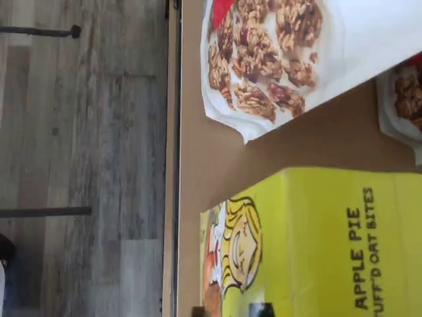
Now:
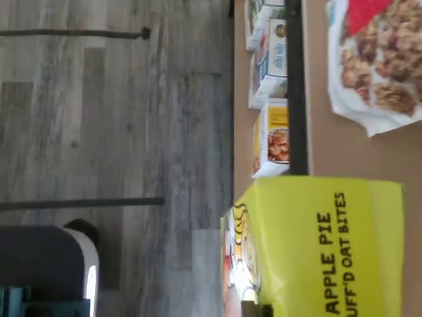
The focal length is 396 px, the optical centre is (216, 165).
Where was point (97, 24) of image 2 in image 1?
[23, 21]
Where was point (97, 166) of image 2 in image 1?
[18, 172]
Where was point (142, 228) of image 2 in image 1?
[66, 239]
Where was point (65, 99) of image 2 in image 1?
out of view
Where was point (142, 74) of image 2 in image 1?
[70, 75]
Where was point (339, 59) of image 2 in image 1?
[207, 56]
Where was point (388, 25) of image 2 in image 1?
[239, 16]
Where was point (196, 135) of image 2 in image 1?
[128, 140]
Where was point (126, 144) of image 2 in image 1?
[51, 149]
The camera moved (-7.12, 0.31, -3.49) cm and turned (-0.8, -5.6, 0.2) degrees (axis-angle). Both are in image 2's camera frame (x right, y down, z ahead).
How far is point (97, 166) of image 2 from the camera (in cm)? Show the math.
In image 1: (18, 172)
Lens distortion: small
Without the rotation = (18, 172) rotated by (0.8, 5.6, -0.2) degrees = (64, 167)
Disparity in x = 64 - 97 = -33 px
Pixels from centre = 64 - 216 = -152 px
Depth = (focal length * move right - pixels from centre * move ahead) / disparity = (396 * (-7.12) - (-152) * (-3.49)) / (-33) = (-2819.52 - 530.48) / (-33) = -3350 / (-33) = 101.5 cm
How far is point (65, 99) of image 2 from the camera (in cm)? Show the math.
In image 1: out of view, so can't triangulate
Estimated depth: about 106.7 cm
